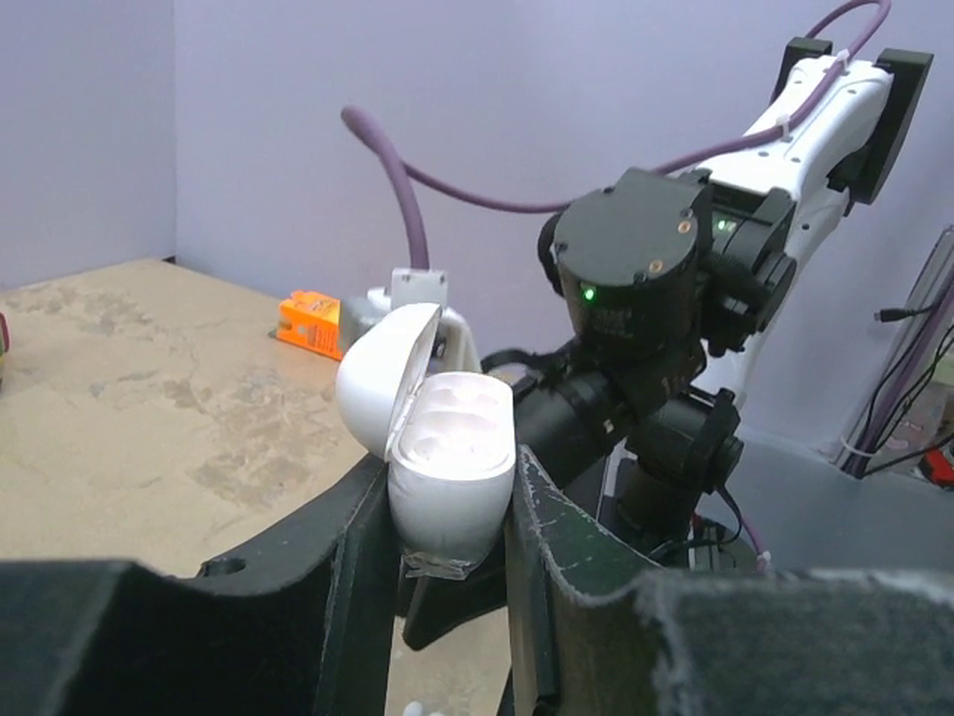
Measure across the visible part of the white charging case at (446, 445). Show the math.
Real size ≈ 5.0 cm
Endpoints: (385, 316), (492, 542)
Size in the image = sqrt((492 - 385)^2 + (542 - 316)^2) = 250 px
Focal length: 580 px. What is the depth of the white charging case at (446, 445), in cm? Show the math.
Distance from the camera = focal length * real size / size in the image = 580 * 5.0 / 250 = 11.6 cm
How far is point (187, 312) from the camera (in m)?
0.742
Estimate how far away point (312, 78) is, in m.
0.773
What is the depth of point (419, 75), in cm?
73.2
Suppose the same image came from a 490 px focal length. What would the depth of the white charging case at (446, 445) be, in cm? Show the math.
Distance from the camera = focal length * real size / size in the image = 490 * 5.0 / 250 = 9.8 cm
